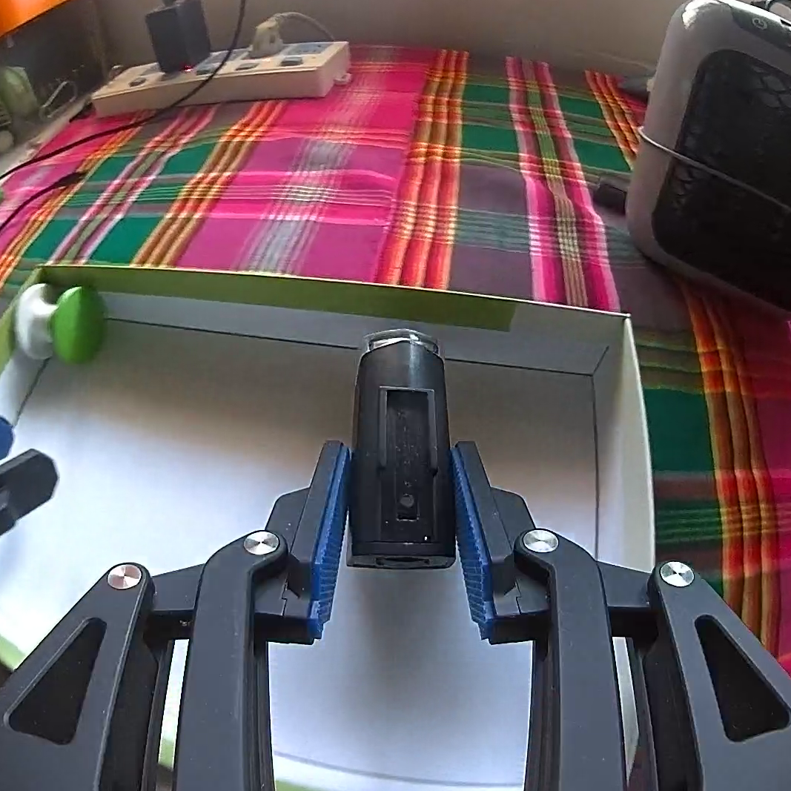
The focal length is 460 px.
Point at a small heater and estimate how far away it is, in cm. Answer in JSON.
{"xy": [753, 146], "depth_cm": 12.1}
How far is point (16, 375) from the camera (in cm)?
15.0
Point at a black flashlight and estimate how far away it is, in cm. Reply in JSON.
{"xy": [403, 494], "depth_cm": 10.5}
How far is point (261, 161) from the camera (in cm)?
25.2
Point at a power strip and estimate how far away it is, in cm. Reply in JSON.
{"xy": [308, 69], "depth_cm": 29.2}
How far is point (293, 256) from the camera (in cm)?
20.1
